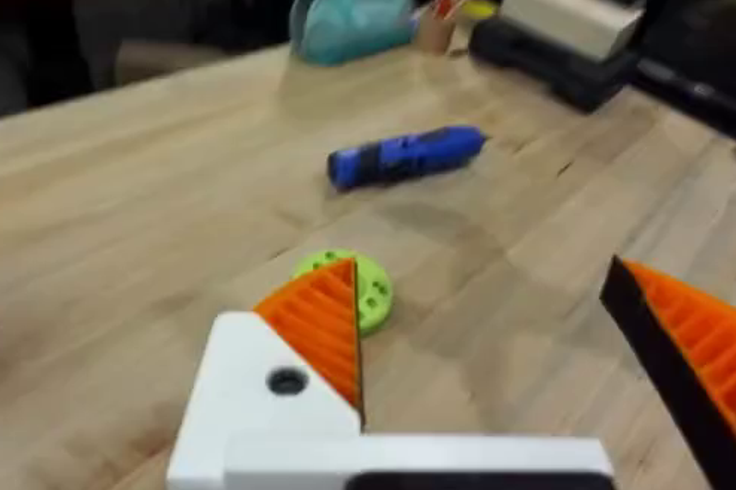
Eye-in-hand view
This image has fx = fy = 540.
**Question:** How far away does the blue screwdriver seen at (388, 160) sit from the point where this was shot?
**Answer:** roughly 592 millimetres

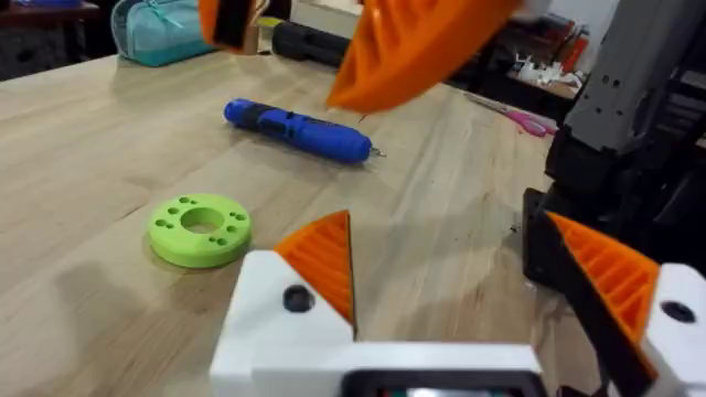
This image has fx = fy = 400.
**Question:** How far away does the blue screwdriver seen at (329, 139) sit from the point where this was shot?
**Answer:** roughly 532 millimetres

